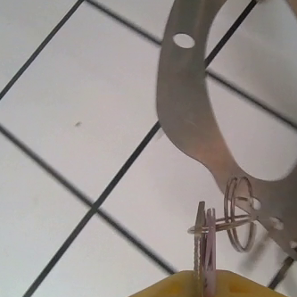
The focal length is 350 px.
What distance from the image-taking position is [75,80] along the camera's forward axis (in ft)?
0.75

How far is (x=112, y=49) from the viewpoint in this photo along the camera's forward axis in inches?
8.90

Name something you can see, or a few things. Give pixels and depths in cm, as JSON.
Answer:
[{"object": "thin pink key", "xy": [206, 252], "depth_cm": 8.1}]

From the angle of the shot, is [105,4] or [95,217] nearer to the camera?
[95,217]

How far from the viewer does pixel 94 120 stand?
0.21m

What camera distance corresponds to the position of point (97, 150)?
20.9 centimetres

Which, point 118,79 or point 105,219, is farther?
point 118,79

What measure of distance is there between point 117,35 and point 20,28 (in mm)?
70

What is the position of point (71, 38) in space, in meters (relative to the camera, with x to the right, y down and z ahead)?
(-0.048, -0.070, 0.238)

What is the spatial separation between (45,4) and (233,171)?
0.17 m

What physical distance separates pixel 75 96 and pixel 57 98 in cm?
1.2

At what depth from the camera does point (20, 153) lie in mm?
224

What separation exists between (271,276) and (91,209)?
0.10 m

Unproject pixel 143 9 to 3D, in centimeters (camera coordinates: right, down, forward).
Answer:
(-0.3, -8.8, 22.9)

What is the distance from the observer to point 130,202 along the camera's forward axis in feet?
0.64

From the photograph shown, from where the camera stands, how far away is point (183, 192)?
0.19 meters

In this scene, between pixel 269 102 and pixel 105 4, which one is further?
pixel 105 4

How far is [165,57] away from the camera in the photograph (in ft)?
0.70
